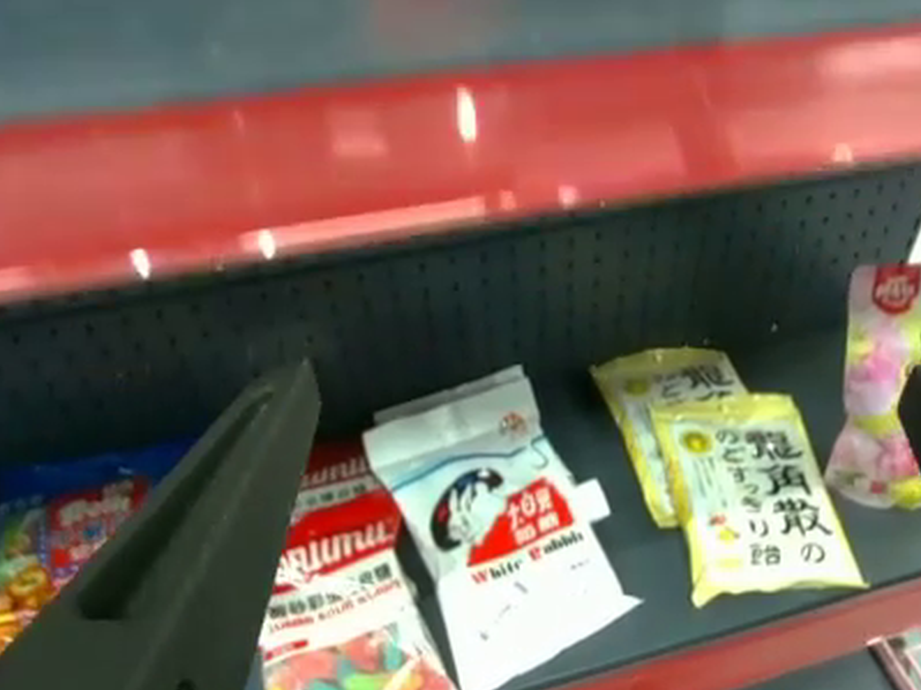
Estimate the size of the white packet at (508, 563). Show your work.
Actual size ~ 21.3 cm
Edges: (431, 410), (555, 655)
Size in pixels = sqrt((555 - 431)**2 + (655 - 410)**2) = 275 px
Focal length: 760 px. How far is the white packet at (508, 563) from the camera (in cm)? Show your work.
Distance from the camera = focal length * actual size / size in pixels = 760 * 21.3 / 275 = 58.9 cm
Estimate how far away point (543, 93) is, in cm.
21.3
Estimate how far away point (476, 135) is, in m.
0.213
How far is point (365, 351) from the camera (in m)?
0.636
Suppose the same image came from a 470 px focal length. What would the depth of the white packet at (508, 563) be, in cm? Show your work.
Distance from the camera = focal length * actual size / size in pixels = 470 * 21.3 / 275 = 36.4 cm
